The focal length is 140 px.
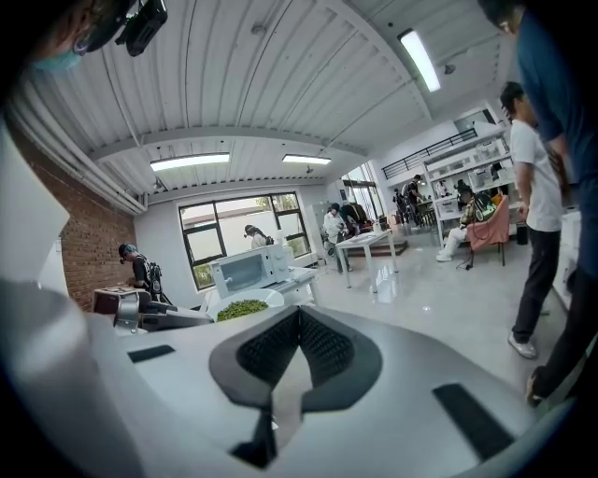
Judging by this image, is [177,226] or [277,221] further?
[277,221]

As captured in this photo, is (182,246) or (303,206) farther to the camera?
(303,206)

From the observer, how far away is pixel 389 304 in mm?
1232

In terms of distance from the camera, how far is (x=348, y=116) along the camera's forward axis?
1.79m

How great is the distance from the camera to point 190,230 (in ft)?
9.29

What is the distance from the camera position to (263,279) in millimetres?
800

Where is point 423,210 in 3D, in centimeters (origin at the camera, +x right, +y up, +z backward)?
(359.8, 76.4, -326.8)

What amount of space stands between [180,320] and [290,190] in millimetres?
4247

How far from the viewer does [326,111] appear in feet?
5.41

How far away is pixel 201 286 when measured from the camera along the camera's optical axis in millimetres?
2766

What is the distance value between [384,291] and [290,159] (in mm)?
2458

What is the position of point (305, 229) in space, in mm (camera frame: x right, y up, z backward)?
(178, 232, -4201)

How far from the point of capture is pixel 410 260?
203.4 cm

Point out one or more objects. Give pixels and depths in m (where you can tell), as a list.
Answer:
- peas [240,307]: 0.215 m
- microwave [246,270]

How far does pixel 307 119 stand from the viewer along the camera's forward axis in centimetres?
178.4

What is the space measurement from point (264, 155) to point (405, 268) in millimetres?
3175

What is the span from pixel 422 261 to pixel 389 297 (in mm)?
1103

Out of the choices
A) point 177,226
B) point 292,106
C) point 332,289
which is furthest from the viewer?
point 177,226
